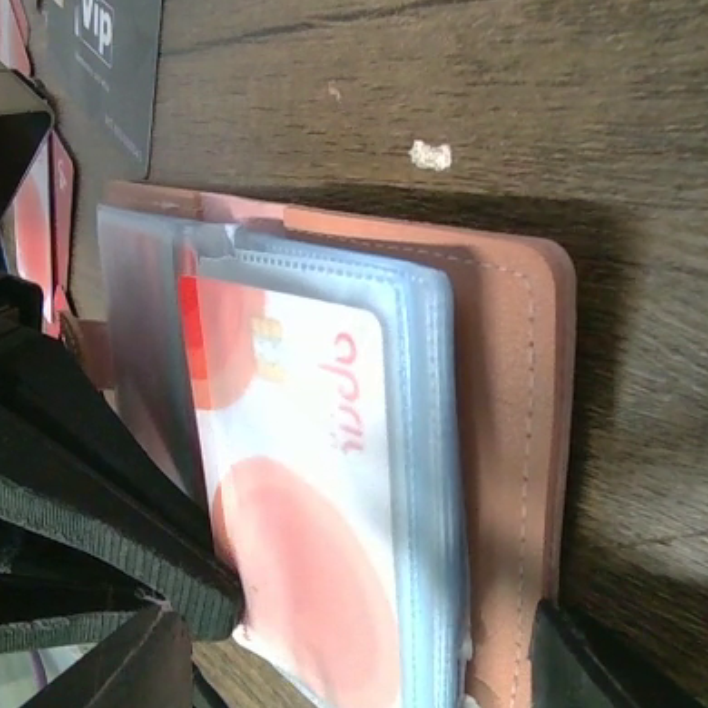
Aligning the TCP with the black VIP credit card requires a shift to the left.
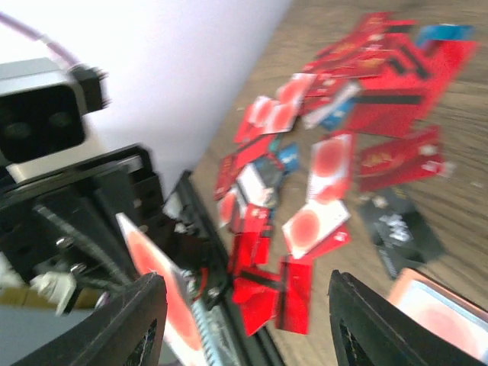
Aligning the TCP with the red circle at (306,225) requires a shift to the right.
